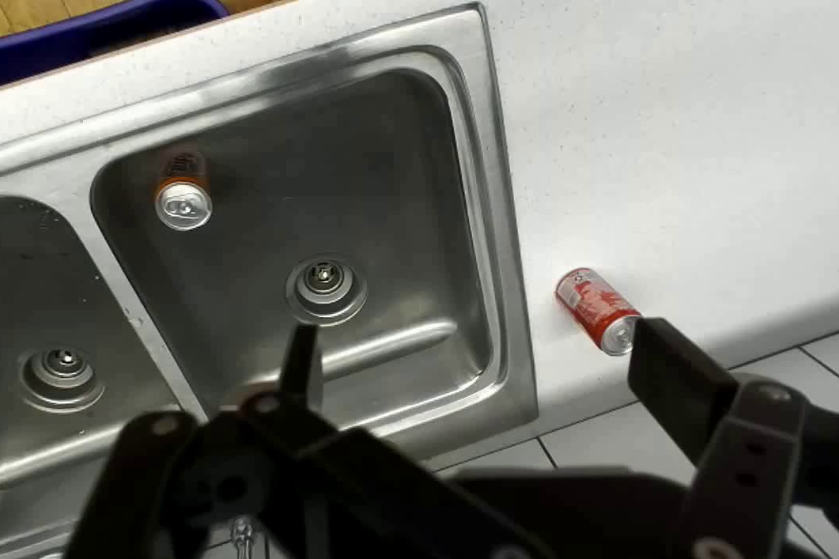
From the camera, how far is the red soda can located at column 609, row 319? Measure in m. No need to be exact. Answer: Roughly 0.63 metres.
